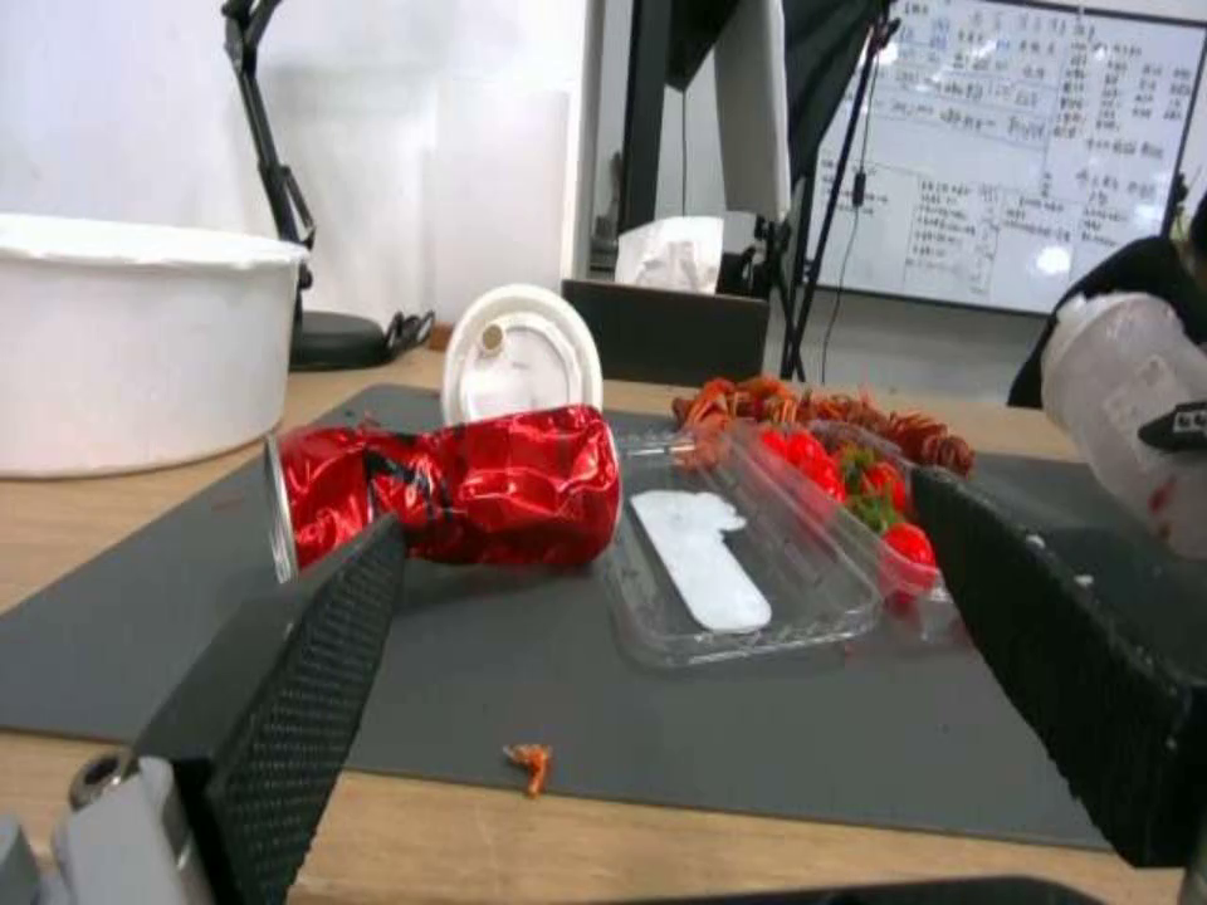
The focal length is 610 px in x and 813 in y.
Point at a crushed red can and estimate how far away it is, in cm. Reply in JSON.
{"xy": [517, 488], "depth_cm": 24.0}
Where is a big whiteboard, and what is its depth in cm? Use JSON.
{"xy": [1029, 133], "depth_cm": 233.5}
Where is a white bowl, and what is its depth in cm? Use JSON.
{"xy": [145, 334], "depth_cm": 30.6}
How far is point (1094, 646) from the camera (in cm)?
7.8
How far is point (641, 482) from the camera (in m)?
0.370
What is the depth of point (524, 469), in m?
0.245
